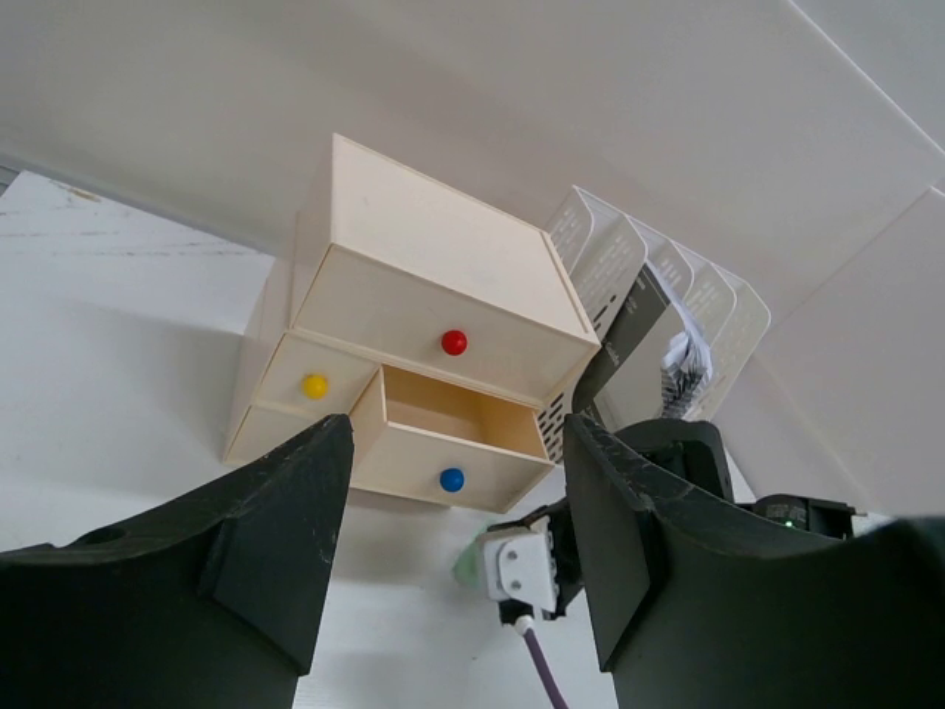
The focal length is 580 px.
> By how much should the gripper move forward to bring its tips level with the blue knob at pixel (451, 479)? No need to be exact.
13 cm
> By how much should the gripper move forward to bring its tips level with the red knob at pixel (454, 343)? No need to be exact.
20 cm
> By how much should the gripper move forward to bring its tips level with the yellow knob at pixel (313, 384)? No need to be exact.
18 cm
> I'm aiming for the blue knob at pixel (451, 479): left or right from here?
left
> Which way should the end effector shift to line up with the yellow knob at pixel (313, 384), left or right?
left
